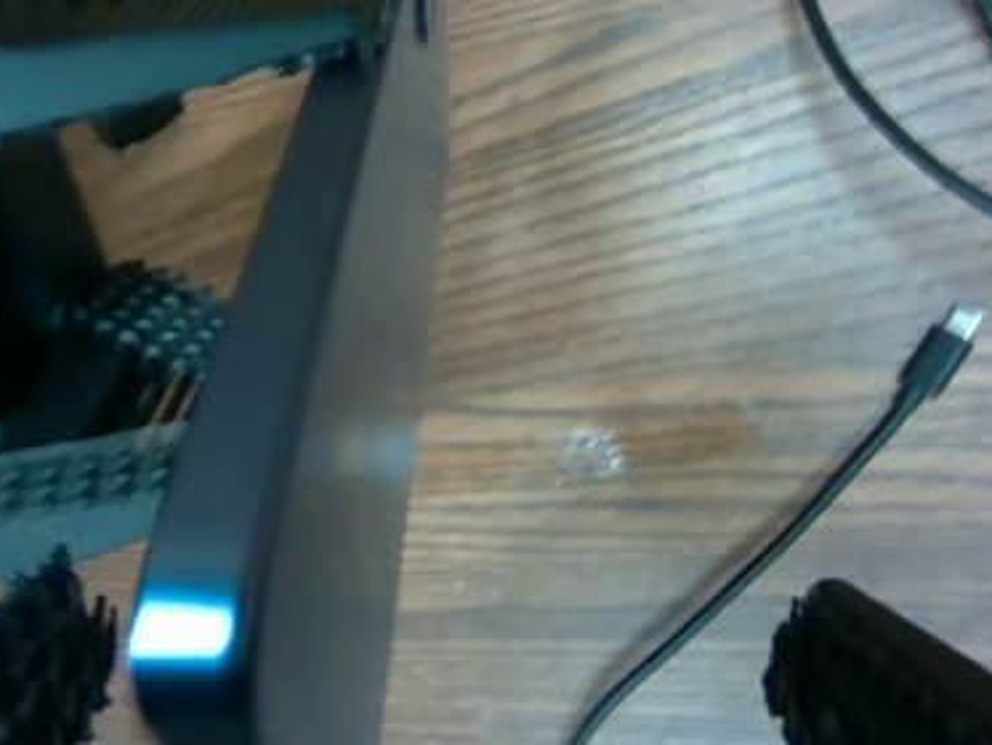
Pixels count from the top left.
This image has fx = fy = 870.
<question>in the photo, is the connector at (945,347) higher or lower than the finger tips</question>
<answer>higher</answer>
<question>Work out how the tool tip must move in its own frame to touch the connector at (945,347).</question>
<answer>right by 14.2 centimetres, down by 4.6 centimetres and forward by 15.5 centimetres</answer>
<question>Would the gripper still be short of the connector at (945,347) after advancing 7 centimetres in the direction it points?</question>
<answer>yes</answer>
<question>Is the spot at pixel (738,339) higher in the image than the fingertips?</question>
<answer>yes</answer>
